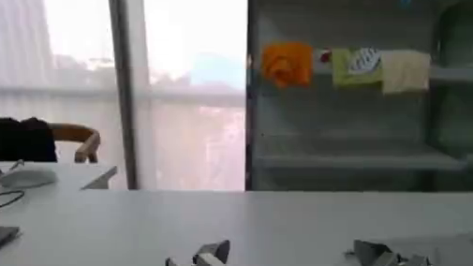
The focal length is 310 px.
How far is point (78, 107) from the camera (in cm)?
174.3
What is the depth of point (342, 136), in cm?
160.4
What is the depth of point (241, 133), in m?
1.76
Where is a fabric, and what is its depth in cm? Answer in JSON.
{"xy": [287, 58], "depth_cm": 111.5}
